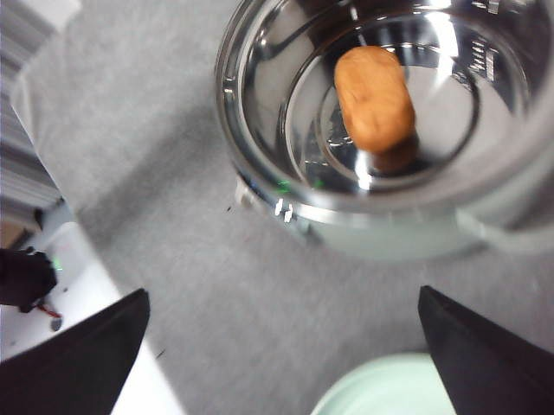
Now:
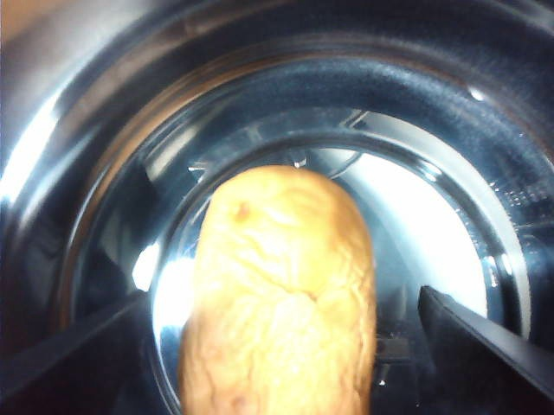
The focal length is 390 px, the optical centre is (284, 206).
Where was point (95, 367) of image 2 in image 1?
on the gripper
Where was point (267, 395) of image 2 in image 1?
[372, 90]
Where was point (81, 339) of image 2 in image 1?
on the gripper
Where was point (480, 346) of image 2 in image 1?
on the gripper
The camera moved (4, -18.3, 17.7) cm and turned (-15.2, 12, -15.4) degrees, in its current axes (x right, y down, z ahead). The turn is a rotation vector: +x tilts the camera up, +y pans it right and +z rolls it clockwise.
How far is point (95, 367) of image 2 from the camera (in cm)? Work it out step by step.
Same point in image 1: it moves with the camera, so can't triangulate
Depth by eye ≈ 9.1 cm
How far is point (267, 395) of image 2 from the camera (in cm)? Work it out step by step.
Same point in image 1: (372, 90)
Lens distortion: small
Without the rotation = (372, 90) rotated by (15.2, -12, 15.4) degrees = (339, -8)
Parallax in y = -8 - 395 = -403 px
Pixels from centre = -8 - 206 = -214 px
Depth = (focal length · move down - pixels from centre · move ahead) / parallax = (390 · (-18.3) - (-214) · 17.7) / (-403) = (-7137 - (-3787.8)) / (-403) = -3349.2 / (-403) = 8.3 cm
